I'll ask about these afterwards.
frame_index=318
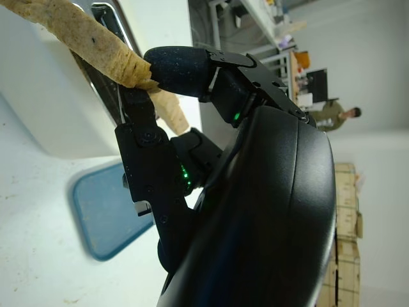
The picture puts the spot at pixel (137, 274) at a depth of 418 millimeters.
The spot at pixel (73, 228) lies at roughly 319 millimeters from the camera.
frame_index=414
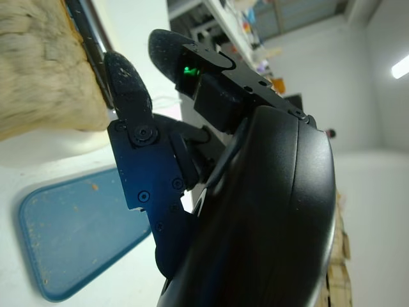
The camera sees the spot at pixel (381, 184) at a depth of 2806 millimeters.
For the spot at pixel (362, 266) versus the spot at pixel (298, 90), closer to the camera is the spot at pixel (362, 266).
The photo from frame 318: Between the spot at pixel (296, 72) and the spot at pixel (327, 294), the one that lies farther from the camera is the spot at pixel (296, 72).
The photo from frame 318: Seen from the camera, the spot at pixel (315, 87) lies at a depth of 3737 millimeters.
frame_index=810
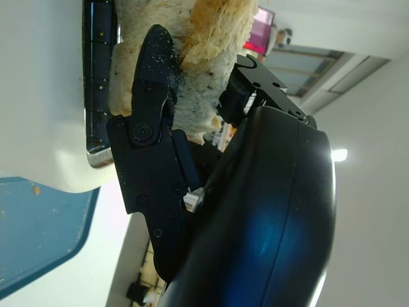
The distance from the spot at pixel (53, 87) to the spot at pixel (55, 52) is 17 millimeters.
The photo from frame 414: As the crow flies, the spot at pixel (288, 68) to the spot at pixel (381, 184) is 2889 millimeters.
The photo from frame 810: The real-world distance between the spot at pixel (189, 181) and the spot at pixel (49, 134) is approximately 83 millimeters.
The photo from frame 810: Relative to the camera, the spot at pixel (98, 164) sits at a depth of 142 millimeters.
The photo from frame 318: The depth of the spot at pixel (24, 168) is 270 millimeters.
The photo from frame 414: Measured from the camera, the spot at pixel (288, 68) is 4316 millimeters away.
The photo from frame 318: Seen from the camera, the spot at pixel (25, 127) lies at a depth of 273 millimeters.
